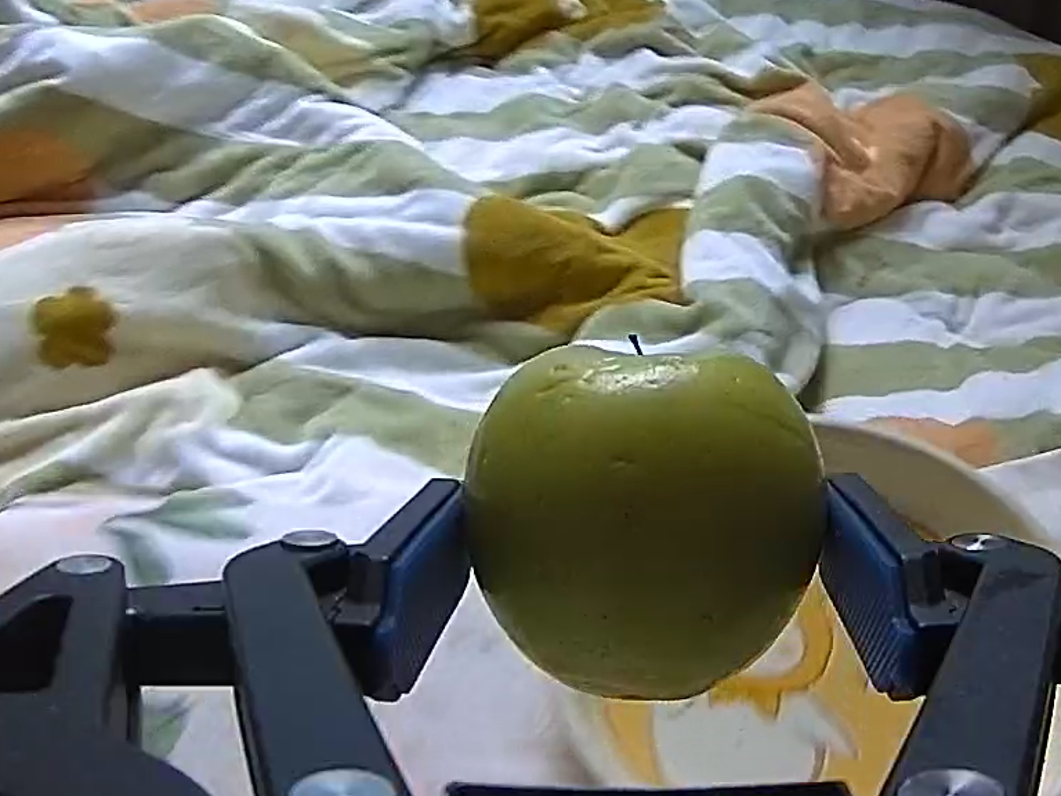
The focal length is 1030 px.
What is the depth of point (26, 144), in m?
0.74
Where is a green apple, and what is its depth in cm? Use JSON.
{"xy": [648, 513], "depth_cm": 12.4}
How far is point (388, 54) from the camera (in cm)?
101.6
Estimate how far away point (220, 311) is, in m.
0.69
